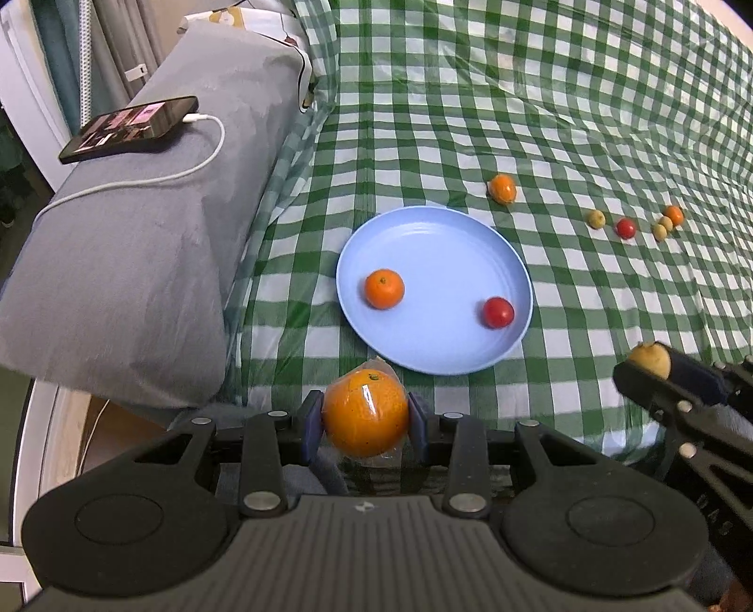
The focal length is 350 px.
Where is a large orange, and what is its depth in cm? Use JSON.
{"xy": [366, 414], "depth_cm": 12.2}
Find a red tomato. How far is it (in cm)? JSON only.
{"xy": [498, 312], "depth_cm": 32.1}
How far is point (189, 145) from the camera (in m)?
0.256
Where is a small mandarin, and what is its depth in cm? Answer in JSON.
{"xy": [385, 288], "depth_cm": 32.3}
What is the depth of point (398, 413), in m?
0.126
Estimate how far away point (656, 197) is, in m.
0.452
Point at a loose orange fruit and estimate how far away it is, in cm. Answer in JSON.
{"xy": [502, 189], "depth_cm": 41.8}
